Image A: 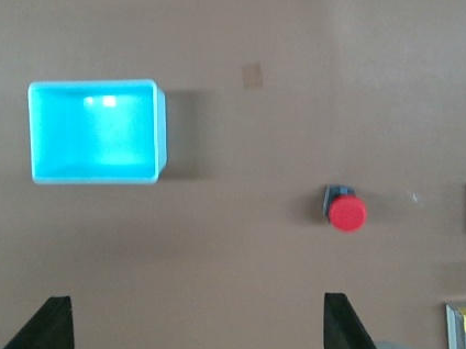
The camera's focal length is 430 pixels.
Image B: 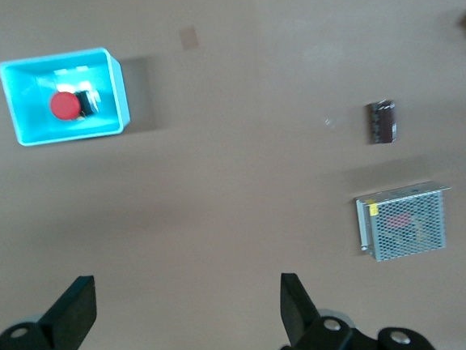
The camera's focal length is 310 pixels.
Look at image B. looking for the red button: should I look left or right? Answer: left
